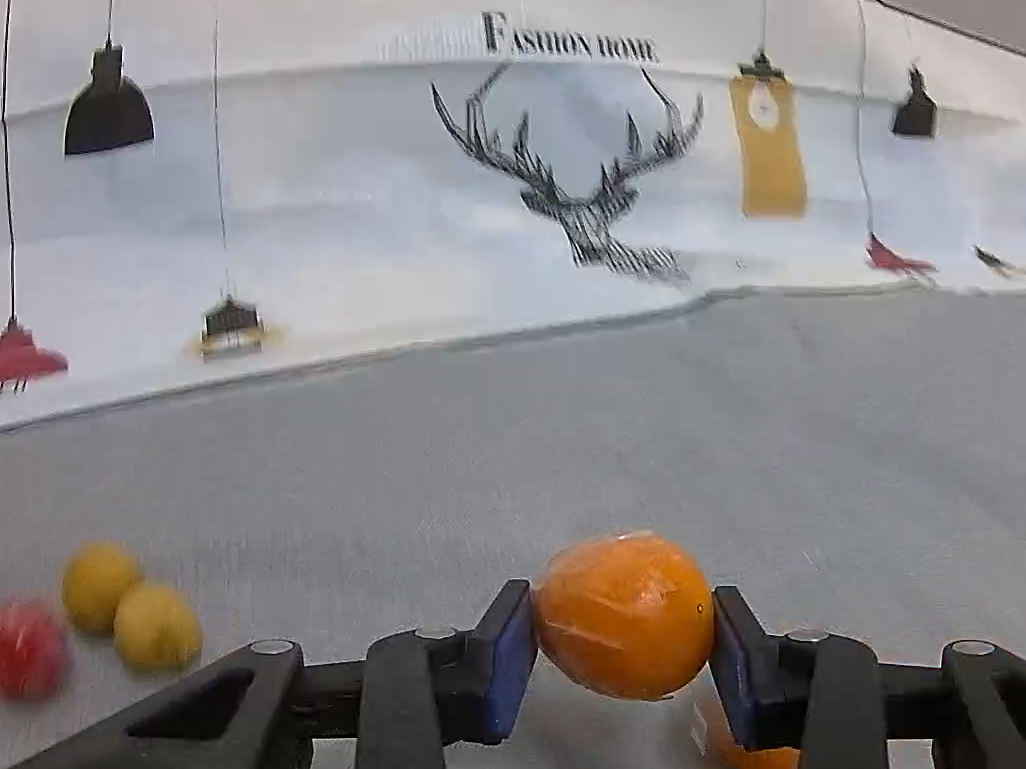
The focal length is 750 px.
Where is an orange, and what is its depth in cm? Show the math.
Position in the image: (623, 606)
Edge pixels: (537, 619), (711, 613)
Size in pixels = √((711 − 537)² + (619 − 613)²) = 174 px
Real size ≈ 3.0 cm
Distance from the camera = focal length × real size / size in pixels = 750 × 3.0 / 174 = 12.9 cm
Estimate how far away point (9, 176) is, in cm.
30.0
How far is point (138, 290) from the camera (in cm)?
34.7
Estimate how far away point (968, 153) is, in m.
0.613
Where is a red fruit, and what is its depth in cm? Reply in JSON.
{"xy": [23, 656], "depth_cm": 15.1}
